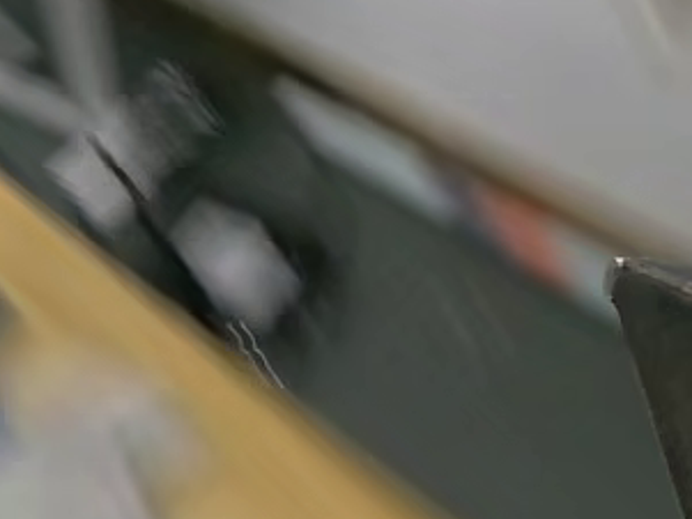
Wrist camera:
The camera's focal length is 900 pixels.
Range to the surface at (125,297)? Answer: 15.4 inches
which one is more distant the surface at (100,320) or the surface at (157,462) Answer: the surface at (100,320)
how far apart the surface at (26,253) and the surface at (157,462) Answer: 5.5 inches
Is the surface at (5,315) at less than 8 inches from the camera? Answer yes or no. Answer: no
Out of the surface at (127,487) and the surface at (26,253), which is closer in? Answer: the surface at (127,487)
